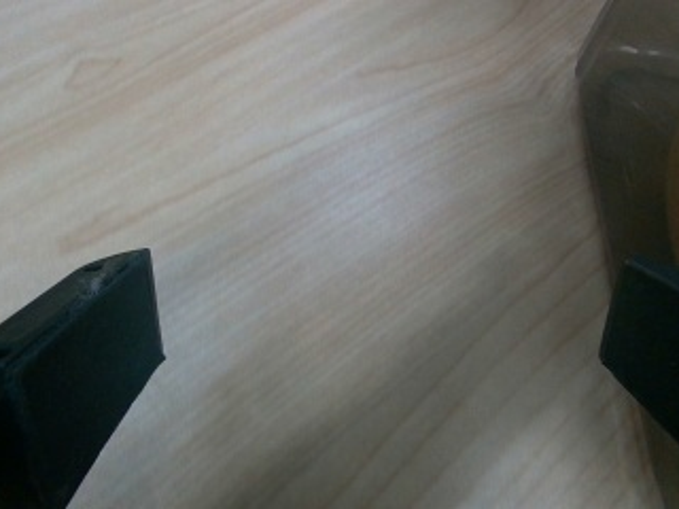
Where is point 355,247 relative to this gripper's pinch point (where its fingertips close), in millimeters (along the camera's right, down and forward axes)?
(-4, -10, 32)

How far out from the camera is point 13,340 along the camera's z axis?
6.0 cm

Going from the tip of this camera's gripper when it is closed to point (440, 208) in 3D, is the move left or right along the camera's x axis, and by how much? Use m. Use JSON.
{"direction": "right", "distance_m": 0.024}

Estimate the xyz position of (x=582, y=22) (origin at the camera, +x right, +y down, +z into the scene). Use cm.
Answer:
(10.5, -10.1, 19.9)

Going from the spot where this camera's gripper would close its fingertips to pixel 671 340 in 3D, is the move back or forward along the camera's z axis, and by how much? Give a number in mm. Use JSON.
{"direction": "back", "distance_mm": 38}

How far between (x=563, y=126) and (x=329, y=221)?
0.099 metres

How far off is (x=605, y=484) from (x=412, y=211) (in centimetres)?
9.5

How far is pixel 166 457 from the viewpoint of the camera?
117mm

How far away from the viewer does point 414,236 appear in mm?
149

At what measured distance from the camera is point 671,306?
75mm

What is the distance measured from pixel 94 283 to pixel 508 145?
5.67 inches

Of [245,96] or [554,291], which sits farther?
[245,96]

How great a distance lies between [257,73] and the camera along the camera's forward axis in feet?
0.559

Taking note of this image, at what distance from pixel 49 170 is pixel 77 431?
0.109 metres

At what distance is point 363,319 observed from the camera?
13.6 centimetres

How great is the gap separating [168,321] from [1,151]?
82 mm

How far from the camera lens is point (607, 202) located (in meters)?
0.161

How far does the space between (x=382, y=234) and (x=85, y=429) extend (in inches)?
3.93

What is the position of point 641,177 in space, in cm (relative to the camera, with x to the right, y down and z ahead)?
(11.0, -2.8, 16.6)

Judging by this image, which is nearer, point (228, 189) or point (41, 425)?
point (41, 425)

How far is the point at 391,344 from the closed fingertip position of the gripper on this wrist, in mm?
28

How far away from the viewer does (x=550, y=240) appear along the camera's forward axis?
153mm

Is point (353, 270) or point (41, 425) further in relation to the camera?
point (353, 270)

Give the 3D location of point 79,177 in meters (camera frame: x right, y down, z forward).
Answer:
(-0.083, -0.025, 0.147)

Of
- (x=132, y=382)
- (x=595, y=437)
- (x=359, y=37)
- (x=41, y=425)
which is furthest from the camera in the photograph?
(x=359, y=37)

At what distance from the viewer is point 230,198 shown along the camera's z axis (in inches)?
5.84

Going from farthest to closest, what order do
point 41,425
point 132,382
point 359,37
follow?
1. point 359,37
2. point 132,382
3. point 41,425
